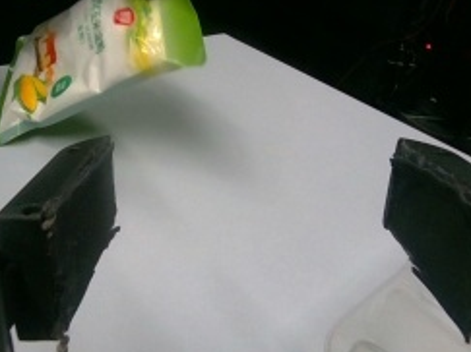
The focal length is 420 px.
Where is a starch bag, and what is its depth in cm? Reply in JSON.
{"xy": [125, 35], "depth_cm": 38.8}
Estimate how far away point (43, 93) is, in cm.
40.2
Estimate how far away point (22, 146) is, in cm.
40.4
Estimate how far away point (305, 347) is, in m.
0.260
